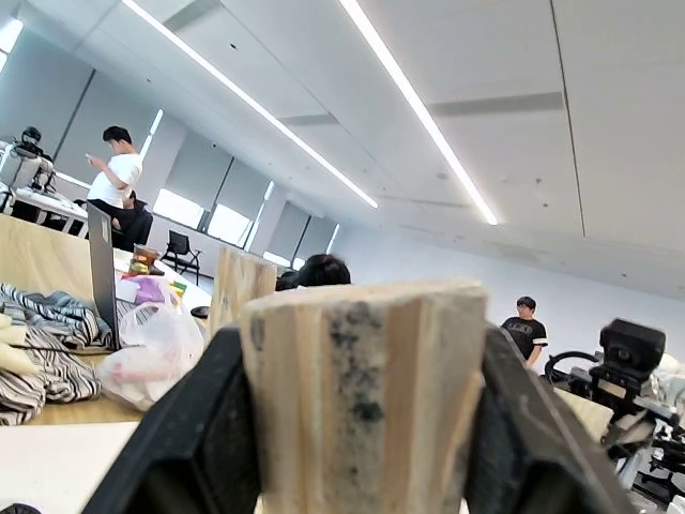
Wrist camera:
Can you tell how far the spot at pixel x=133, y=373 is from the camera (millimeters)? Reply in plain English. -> The estimated depth of the spot at pixel x=133, y=373 from the camera is 442 mm.
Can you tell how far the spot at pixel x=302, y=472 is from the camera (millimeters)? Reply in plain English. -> The estimated depth of the spot at pixel x=302, y=472 from the camera is 67 mm.
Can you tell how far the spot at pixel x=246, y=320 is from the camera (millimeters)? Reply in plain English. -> The estimated depth of the spot at pixel x=246, y=320 from the camera is 66 mm.
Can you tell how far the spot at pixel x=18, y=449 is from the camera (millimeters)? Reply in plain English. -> The estimated depth of the spot at pixel x=18, y=449 from the camera is 285 mm.
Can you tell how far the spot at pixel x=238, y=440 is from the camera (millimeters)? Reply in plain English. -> The estimated depth of the spot at pixel x=238, y=440 from the camera is 61 mm.
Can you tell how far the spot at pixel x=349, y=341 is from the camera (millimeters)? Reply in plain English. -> The estimated depth of the spot at pixel x=349, y=341 from the camera is 60 mm.
